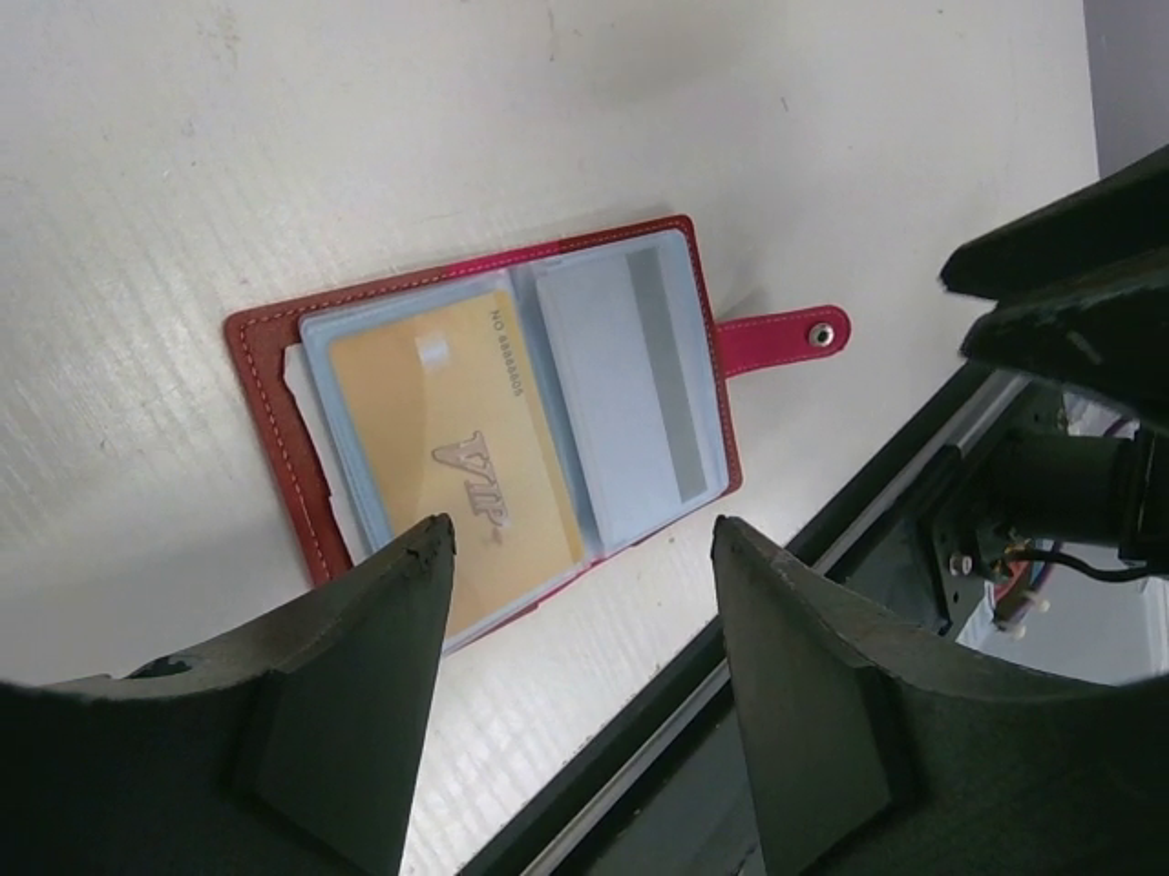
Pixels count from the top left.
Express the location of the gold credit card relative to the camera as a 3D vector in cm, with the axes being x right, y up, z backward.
-3.9, 1.5, -18.9
